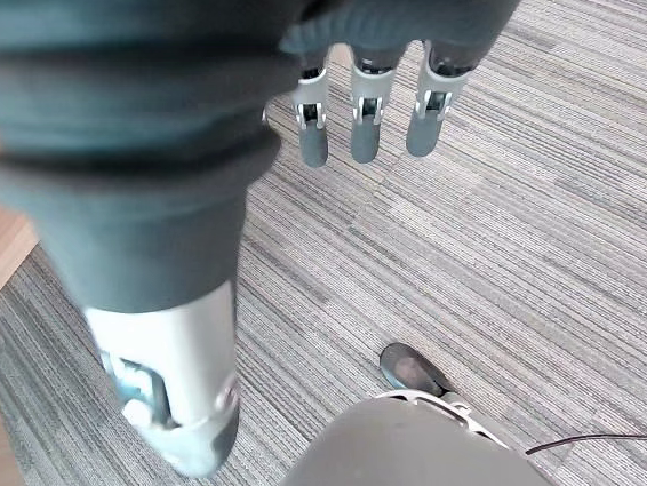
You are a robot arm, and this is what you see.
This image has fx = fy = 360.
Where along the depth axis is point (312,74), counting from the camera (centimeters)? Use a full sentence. Measured from the camera, point (312,74) is 14.3 cm away.
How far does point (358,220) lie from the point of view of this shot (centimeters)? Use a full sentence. From the viewpoint of this photo, point (358,220) is 61.2 cm away.
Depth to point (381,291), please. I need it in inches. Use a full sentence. The distance between the lens and point (381,291) is 22.6 in.
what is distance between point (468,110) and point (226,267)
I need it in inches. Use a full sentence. Taking depth into account, point (468,110) and point (226,267) are 26.7 in apart.
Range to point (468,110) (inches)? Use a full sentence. Looking through the camera, point (468,110) is about 25.6 in away.
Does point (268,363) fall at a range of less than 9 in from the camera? No
